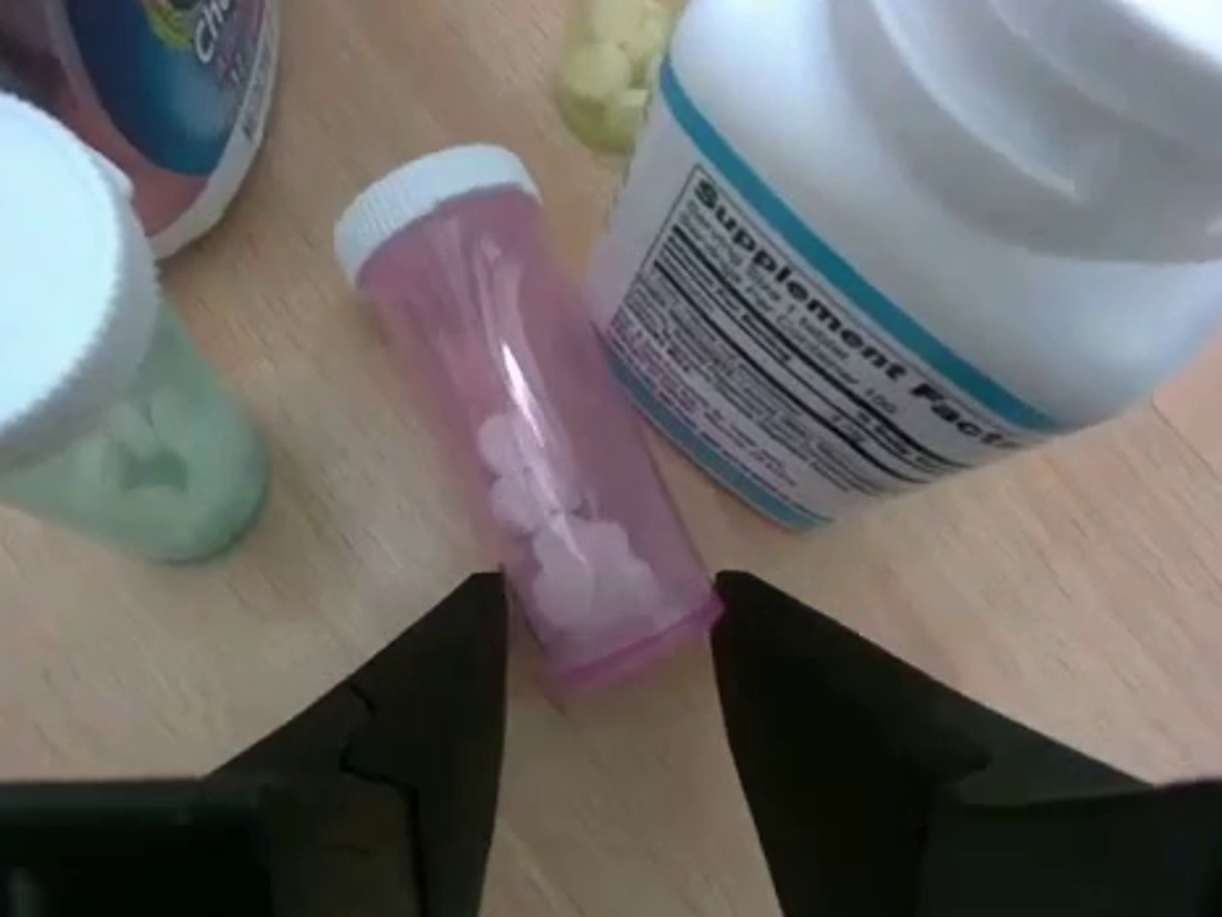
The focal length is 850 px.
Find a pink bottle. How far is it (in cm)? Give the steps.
Location: (466, 290)
Edges: (407, 164), (654, 658)
Apparent size = √((654 - 407)² + (658 - 164)²) = 552 px
Physical size ≈ 6.5 cm
Depth = focal length · physical size / apparent size = 850 · 6.5 / 552 = 10.0 cm
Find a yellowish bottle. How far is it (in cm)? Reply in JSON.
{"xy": [618, 27], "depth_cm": 12.3}
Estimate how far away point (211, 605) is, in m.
0.108
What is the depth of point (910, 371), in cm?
7.0
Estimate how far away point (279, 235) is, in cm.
12.1
